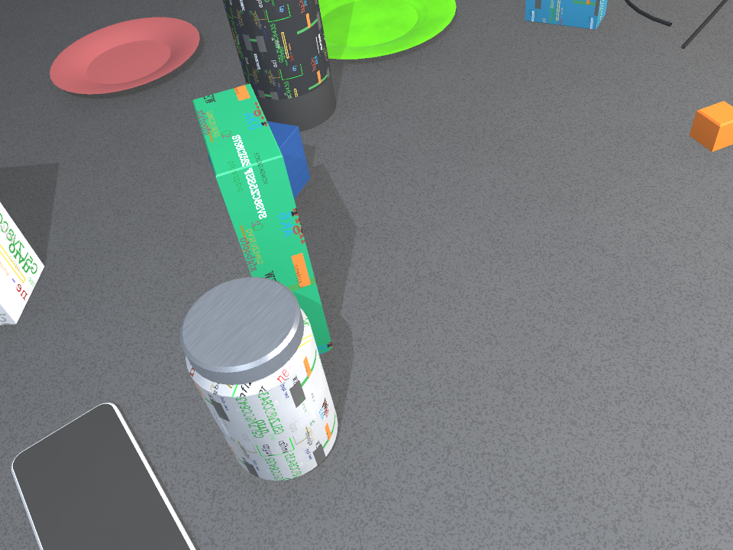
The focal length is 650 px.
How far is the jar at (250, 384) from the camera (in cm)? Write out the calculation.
True size ≈ 6.6 cm
Edge pixels: (208, 406), (318, 351)
Apparent size = √((318 − 208)² + (406 − 351)²) = 123 px
Distance from the camera = focal length × true size ÷ apparent size = 650 × 6.6 ÷ 123 = 34.9 cm
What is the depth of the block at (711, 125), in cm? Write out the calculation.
True size ≈ 3.9 cm
Edge pixels: (711, 105), (711, 150)
Apparent size = 150 − 105 = 45 px
Distance from the camera = focal length × true size ÷ apparent size = 650 × 3.9 ÷ 45 = 56.3 cm
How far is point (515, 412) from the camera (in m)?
0.42
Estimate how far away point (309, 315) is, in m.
0.44
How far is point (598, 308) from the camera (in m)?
0.47
